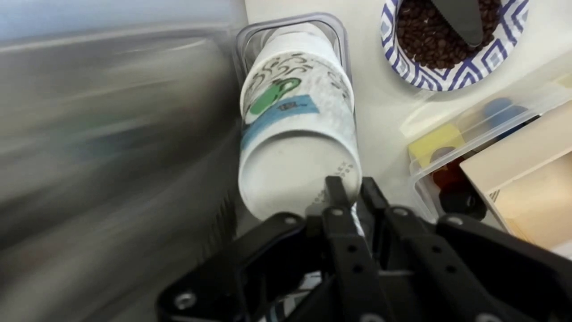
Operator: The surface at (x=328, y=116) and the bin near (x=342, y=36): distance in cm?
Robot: 16.6 centimetres
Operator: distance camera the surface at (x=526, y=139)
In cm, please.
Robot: 36.0 centimetres
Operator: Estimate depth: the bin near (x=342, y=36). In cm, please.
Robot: 30.1 centimetres
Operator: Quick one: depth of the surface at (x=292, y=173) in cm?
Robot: 16.4 centimetres
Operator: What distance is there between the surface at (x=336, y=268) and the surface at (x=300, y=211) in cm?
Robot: 8.2 centimetres
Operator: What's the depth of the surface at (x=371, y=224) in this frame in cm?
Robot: 14.2 centimetres
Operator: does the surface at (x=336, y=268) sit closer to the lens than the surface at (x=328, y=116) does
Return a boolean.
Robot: true
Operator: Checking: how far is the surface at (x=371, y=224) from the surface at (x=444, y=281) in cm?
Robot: 5.9 centimetres
